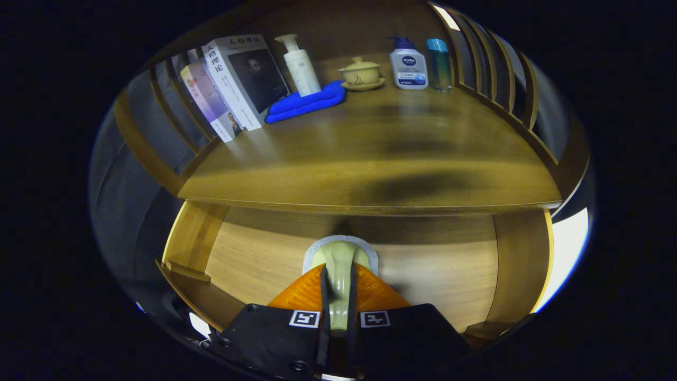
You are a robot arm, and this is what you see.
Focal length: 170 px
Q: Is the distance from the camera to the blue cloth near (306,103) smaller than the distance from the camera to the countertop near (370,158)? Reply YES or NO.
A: NO
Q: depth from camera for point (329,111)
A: About 22.5 cm
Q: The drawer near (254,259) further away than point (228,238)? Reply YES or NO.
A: NO
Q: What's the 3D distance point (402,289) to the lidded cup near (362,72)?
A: About 36.8 cm
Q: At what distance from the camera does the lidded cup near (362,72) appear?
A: About 22.0 cm
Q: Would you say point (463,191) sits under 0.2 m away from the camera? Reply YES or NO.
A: YES
